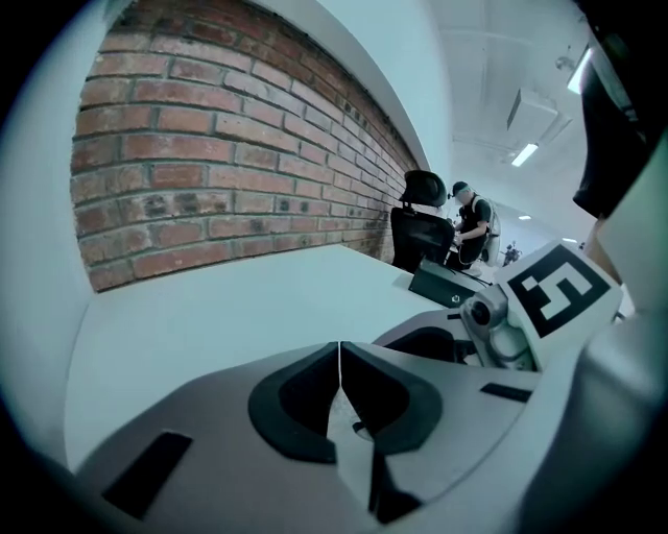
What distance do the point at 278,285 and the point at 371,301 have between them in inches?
8.11

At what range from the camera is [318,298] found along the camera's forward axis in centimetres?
31.6

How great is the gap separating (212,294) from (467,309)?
14.48 inches

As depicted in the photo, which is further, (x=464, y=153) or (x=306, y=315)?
(x=464, y=153)

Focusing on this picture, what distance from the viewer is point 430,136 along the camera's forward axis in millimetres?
894

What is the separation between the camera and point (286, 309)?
0.880 feet

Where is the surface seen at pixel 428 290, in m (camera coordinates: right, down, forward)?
(0.247, 0.065, 0.383)

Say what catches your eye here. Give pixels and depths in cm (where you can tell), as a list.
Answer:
- black chair (423, 224): 78.4 cm
- person (475, 222)

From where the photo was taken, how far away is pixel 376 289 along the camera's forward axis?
0.394 meters

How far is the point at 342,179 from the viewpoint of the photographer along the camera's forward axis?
0.594 meters

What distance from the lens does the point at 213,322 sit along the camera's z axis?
0.197 meters

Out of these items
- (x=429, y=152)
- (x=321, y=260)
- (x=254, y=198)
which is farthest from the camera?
(x=429, y=152)

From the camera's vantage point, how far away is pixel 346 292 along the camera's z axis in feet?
1.171

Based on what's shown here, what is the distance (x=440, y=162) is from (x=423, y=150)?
1082 mm

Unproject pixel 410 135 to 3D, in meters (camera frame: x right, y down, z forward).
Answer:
(0.434, -0.759, 0.706)

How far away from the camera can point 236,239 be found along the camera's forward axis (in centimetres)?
36.5

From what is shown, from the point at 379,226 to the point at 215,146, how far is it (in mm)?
969

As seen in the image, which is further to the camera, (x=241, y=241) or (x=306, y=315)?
(x=241, y=241)
